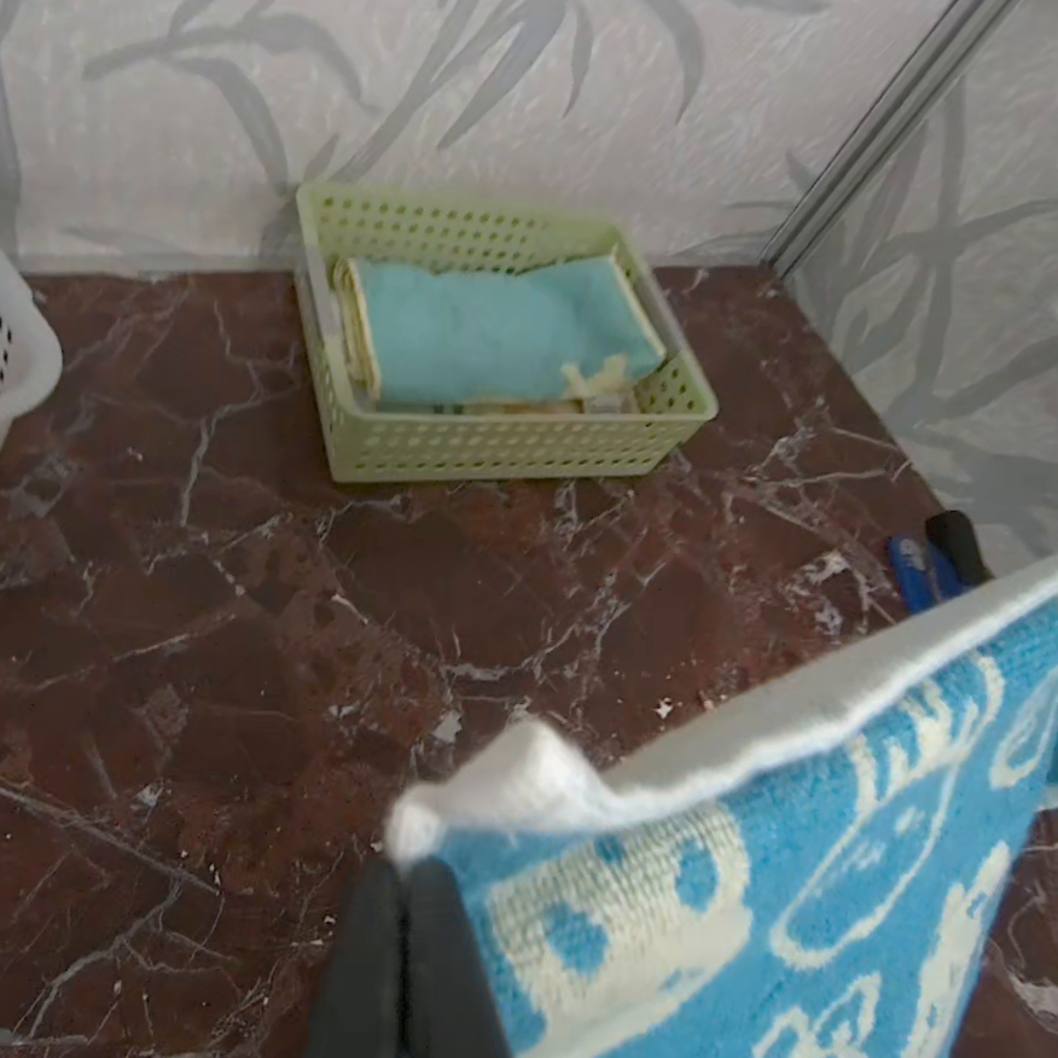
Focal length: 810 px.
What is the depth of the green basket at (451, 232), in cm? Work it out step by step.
Physical span ≈ 22.5 cm
Edge pixels: (503, 205), (509, 478)
Apparent span = √((509 − 503)² + (478 − 205)²) = 273 px
Distance from the camera = focal length × physical span ÷ apparent span = 810 × 22.5 ÷ 273 = 66.8 cm
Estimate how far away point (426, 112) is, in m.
0.653
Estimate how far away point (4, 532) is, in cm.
47.7
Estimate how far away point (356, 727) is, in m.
0.475
